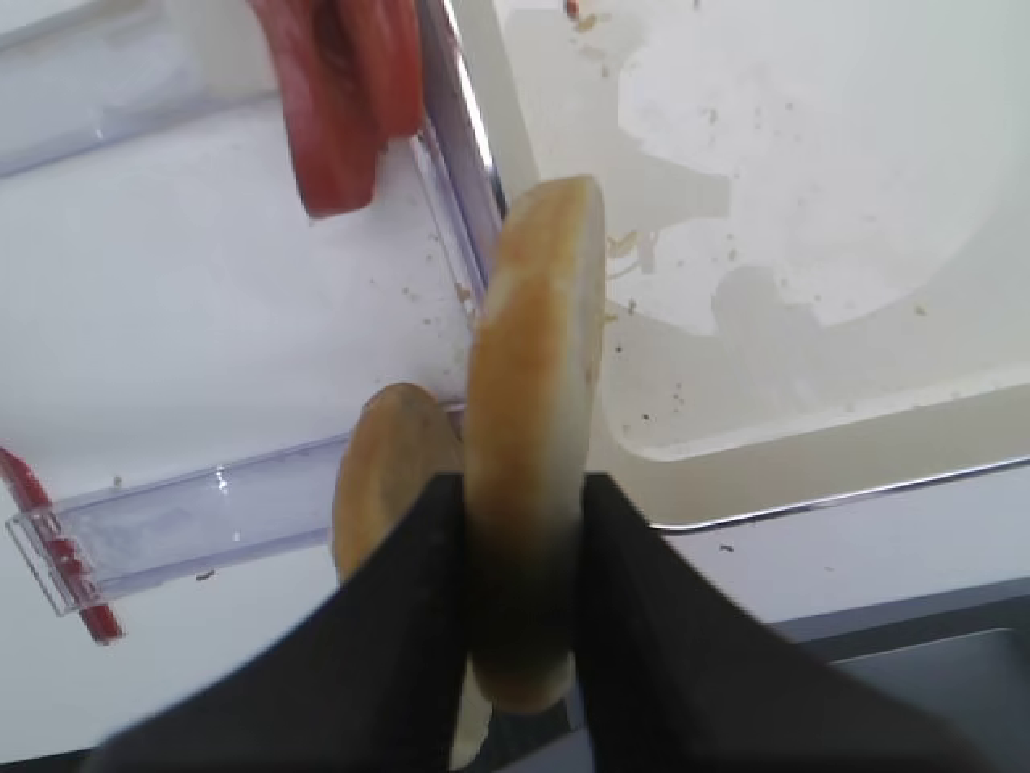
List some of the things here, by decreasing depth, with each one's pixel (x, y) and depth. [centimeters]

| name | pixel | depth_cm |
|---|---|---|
| clear plastic container | [192, 356] | 24.3 |
| clear plastic container | [818, 211] | 21.5 |

